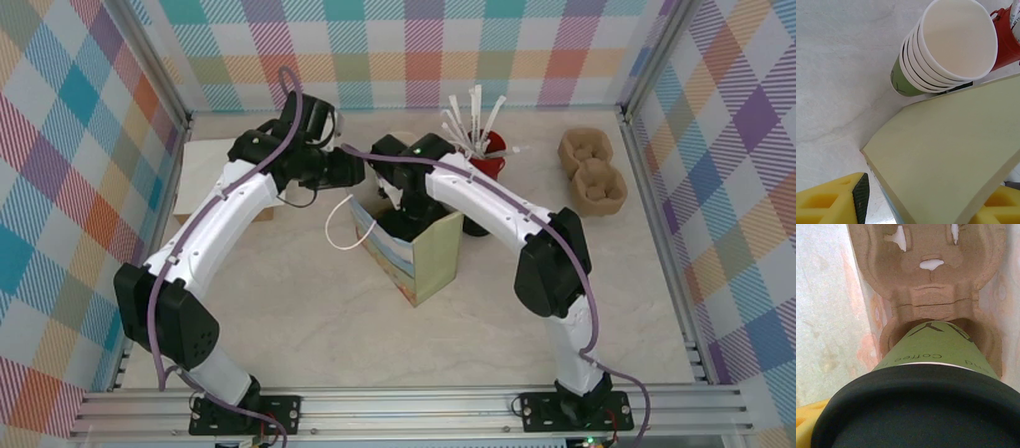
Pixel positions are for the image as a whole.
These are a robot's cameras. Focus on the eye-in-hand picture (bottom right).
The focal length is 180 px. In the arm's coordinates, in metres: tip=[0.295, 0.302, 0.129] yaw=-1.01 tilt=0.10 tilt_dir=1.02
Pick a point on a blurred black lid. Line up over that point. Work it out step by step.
Blurred black lid: at (930, 410)
Where the gripper would land: (930, 332)
Error right in the image: about 0.003 m
Error up in the image: about 0.025 m (measured parallel to the ground, though from here the point appears below the landing spot)
Image right, in the arm's axes = (cos(yaw), sin(yaw)) = (cos(-1.01), sin(-1.01)) = (0.532, -0.847)
Image up, in the arm's axes = (-sin(yaw), cos(yaw)) = (0.847, 0.532)
Move = error right * image right + error up * image up = 0.003 * (0.532, -0.847) + 0.025 * (0.847, 0.532) = (0.023, 0.011) m
New position = tip + move = (0.295, 0.302) + (0.023, 0.011) = (0.318, 0.313) m
Length of the move = sqrt(0.023^2 + 0.011^2) = 0.025 m
Lined up to begin with (within 0.02 m)? 0.025 >= 0.02, so no
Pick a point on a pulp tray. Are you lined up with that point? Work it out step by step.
Pulp tray: at (930, 274)
Where the gripper would land: (930, 332)
Error right in the image: about 0.001 m
Error up in the image: about 0.057 m
Image right, in the arm's axes = (cos(yaw), sin(yaw)) = (cos(-1.01), sin(-1.01)) = (0.532, -0.847)
Image up, in the arm's axes = (-sin(yaw), cos(yaw)) = (0.847, 0.532)
Move = error right * image right + error up * image up = 0.001 * (0.532, -0.847) + 0.057 * (0.847, 0.532) = (0.049, 0.029) m
New position = tip + move = (0.295, 0.302) + (0.049, 0.029) = (0.344, 0.331) m
Length of the move = sqrt(0.049^2 + 0.029^2) = 0.057 m
Lined up (within 0.02 m)? 0.057 >= 0.02, so no
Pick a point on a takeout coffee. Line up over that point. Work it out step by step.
Takeout coffee: at (937, 347)
Where the gripper would land: (930, 332)
Error right in the image: about 0.005 m
Error up in the image: about 0.029 m (measured parallel to the ground, though from here the point appears below the landing spot)
Image right, in the arm's axes = (cos(yaw), sin(yaw)) = (cos(-1.01), sin(-1.01)) = (0.532, -0.847)
Image up, in the arm's axes = (-sin(yaw), cos(yaw)) = (0.847, 0.532)
Move = error right * image right + error up * image up = 0.005 * (0.532, -0.847) + 0.029 * (0.847, 0.532) = (0.027, 0.011) m
New position = tip + move = (0.295, 0.302) + (0.027, 0.011) = (0.322, 0.313) m
Length of the move = sqrt(0.027^2 + 0.011^2) = 0.029 m
Lined up to begin with (within 0.02 m)? 0.029 >= 0.02, so no
